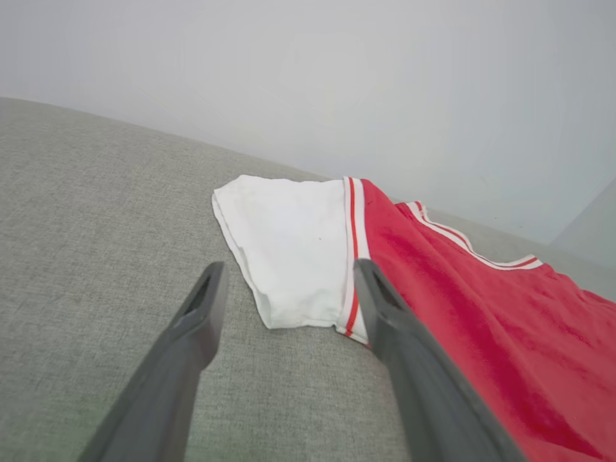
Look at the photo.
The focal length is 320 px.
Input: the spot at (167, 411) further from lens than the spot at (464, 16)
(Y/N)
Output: N
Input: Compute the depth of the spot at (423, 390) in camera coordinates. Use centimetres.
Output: 6 cm
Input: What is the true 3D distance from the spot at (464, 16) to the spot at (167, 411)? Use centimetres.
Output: 53 cm
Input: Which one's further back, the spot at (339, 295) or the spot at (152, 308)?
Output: the spot at (339, 295)
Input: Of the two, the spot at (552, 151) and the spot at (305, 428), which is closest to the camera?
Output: the spot at (305, 428)
